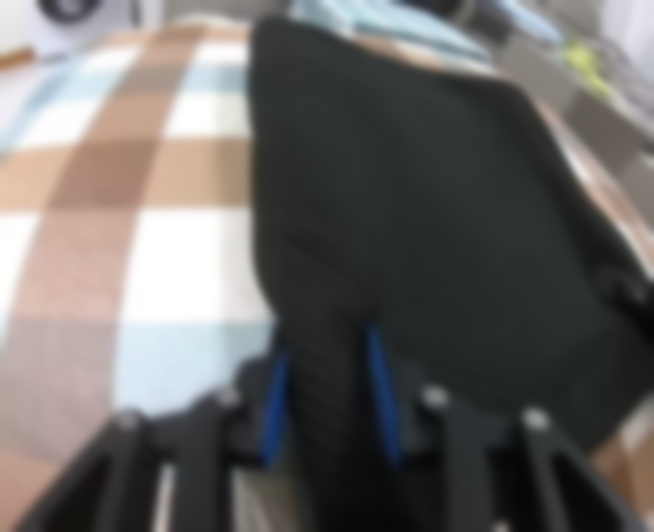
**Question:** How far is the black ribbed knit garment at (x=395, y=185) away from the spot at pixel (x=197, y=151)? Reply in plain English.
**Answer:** The direct distance between the black ribbed knit garment at (x=395, y=185) and the spot at pixel (x=197, y=151) works out to 13.2cm.

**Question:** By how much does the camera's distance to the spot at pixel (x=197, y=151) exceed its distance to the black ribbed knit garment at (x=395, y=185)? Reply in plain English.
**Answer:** The camera's distance to the spot at pixel (x=197, y=151) is greater than its distance to the black ribbed knit garment at (x=395, y=185) by 3.1cm.

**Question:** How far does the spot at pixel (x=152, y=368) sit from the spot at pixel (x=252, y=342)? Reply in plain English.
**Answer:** The spot at pixel (x=252, y=342) and the spot at pixel (x=152, y=368) are 4.6cm apart.

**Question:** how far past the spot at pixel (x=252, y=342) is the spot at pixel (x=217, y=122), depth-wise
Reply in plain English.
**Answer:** The front-to-back separation from the spot at pixel (x=252, y=342) back to the spot at pixel (x=217, y=122) is 8.4cm.

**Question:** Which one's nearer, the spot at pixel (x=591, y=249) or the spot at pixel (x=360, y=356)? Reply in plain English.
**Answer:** In the depth comparison of the spot at pixel (x=591, y=249) and the spot at pixel (x=360, y=356), the closer one is the spot at pixel (x=360, y=356).

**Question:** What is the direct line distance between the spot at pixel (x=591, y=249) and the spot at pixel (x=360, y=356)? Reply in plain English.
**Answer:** distance from the spot at pixel (x=591, y=249) to the spot at pixel (x=360, y=356) is roughly 19.7cm

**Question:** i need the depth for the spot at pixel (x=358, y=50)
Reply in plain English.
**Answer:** Seen from the camera, the spot at pixel (x=358, y=50) lies at a depth of 27.0cm.

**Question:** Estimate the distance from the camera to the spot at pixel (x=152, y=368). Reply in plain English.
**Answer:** In this image, the depth of the spot at pixel (x=152, y=368) is roughly 12.5cm.

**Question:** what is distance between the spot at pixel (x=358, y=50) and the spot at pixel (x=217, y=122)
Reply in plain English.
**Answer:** The straight-line distance between the spot at pixel (x=358, y=50) and the spot at pixel (x=217, y=122) is 15.3cm.

